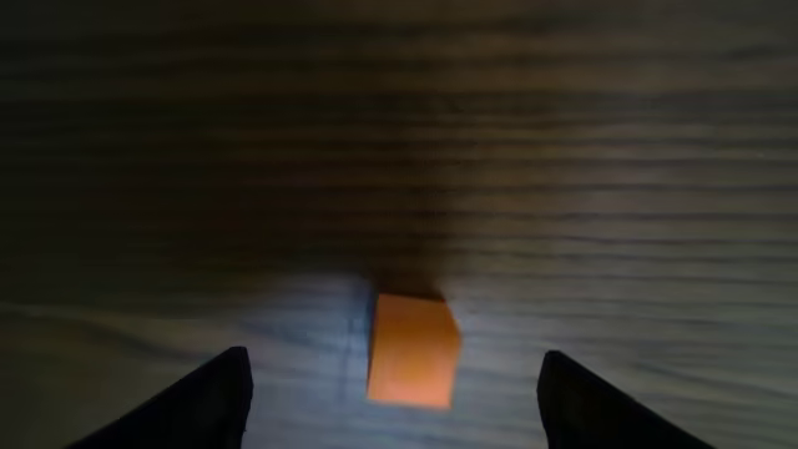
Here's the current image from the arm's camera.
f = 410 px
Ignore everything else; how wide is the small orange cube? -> about 26 millimetres
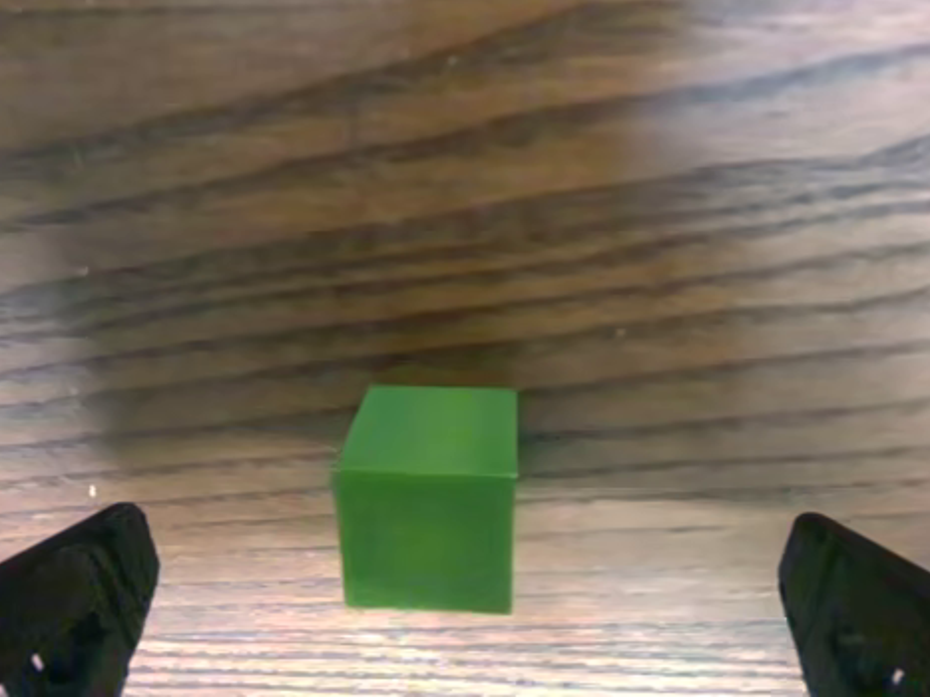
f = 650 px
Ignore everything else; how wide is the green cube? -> about 24 millimetres
